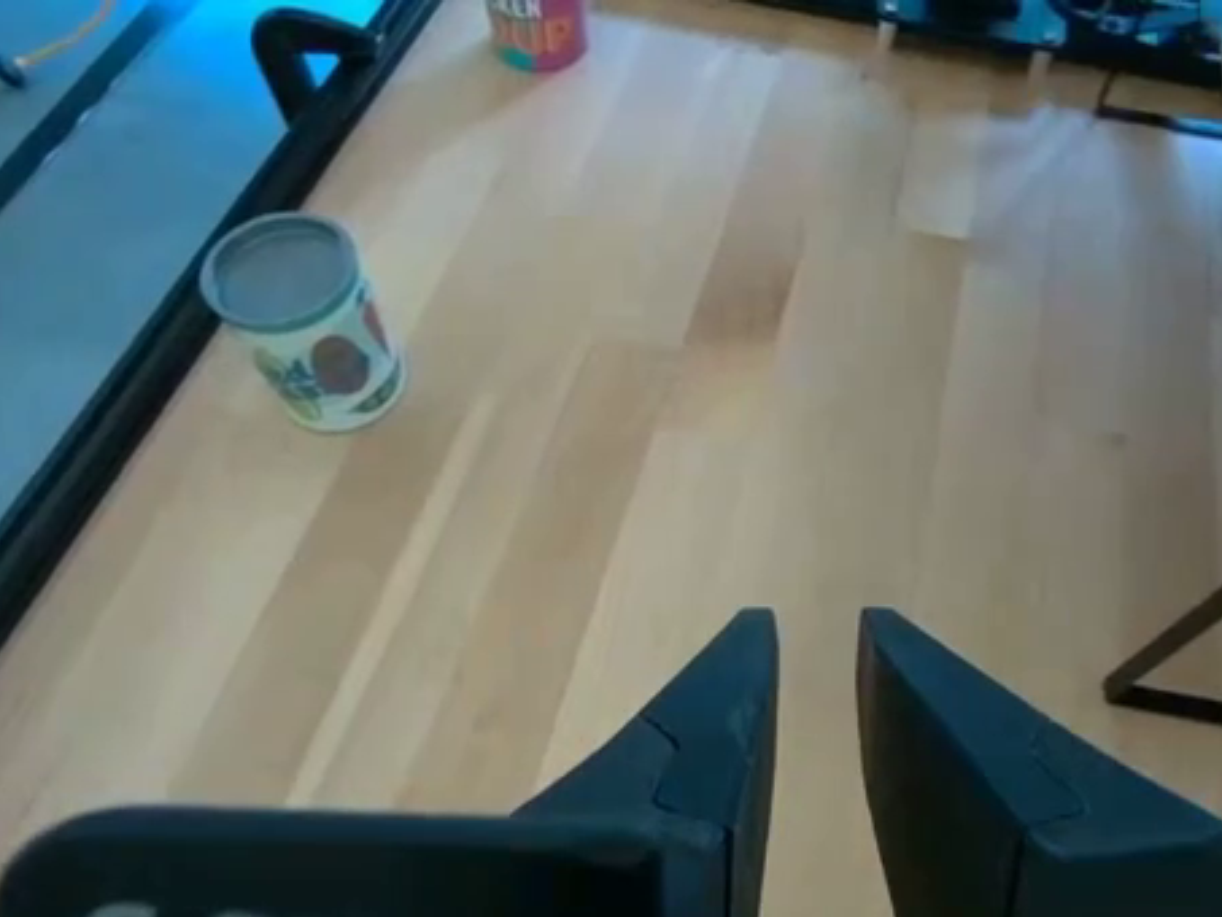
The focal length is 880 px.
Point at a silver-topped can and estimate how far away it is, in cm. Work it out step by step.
Position in the image: (284, 284)
Edge pixels: (254, 361), (365, 279)
Span in pixels = sqrt((365 - 254)**2 + (361 - 279)**2) = 138 px
Actual span ~ 6.0 cm
Distance from the camera = focal length * actual span / span in pixels = 880 * 6.0 / 138 = 38.3 cm
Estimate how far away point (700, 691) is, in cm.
8.0
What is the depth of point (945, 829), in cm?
7.4
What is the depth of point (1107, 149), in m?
0.56
